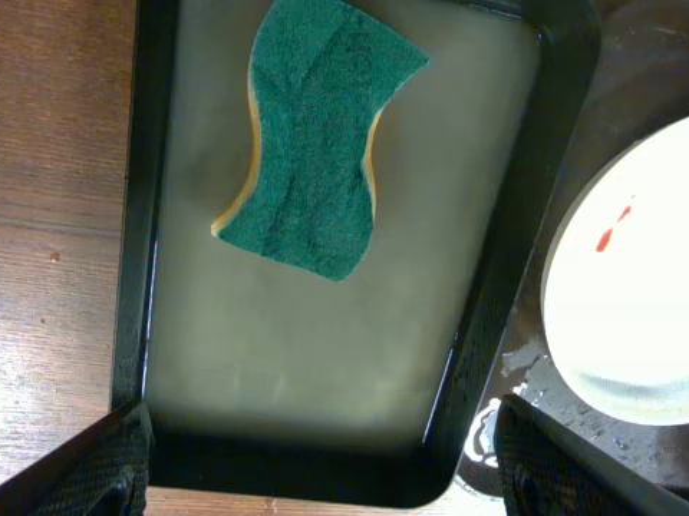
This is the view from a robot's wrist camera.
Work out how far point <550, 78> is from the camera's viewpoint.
230 mm.

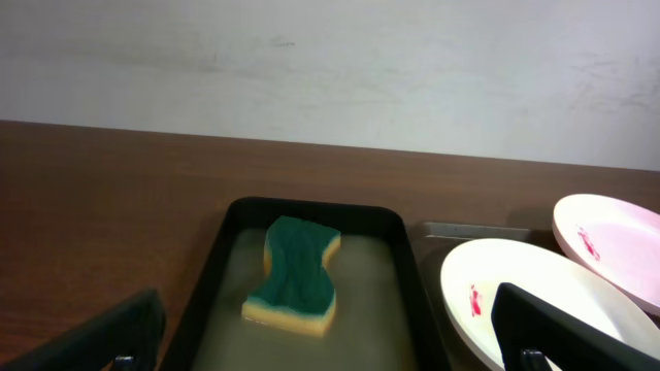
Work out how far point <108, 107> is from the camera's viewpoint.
585 mm.

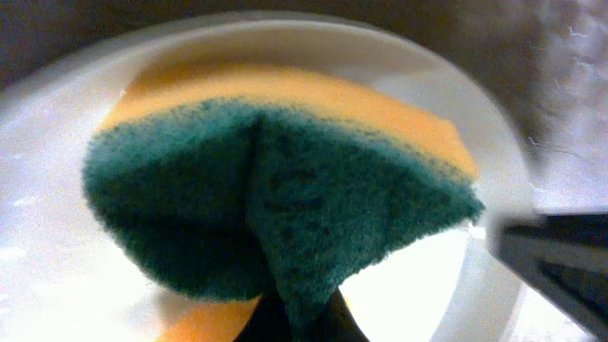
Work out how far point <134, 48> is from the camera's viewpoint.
76 mm.

